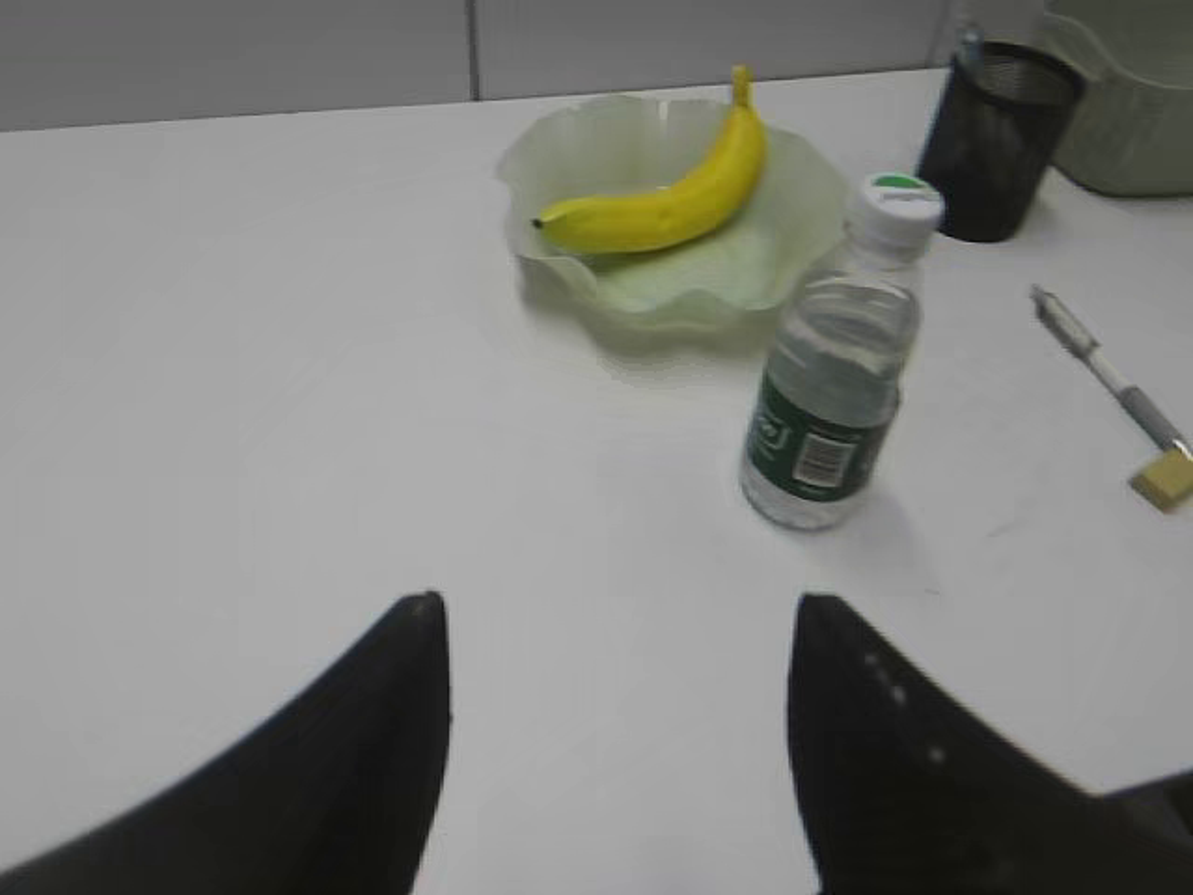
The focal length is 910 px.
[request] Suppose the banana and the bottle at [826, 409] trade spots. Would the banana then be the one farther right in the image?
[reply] yes
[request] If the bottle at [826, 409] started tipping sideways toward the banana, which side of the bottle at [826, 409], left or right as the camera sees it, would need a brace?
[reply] left
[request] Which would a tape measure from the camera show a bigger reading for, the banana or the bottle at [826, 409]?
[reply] the banana
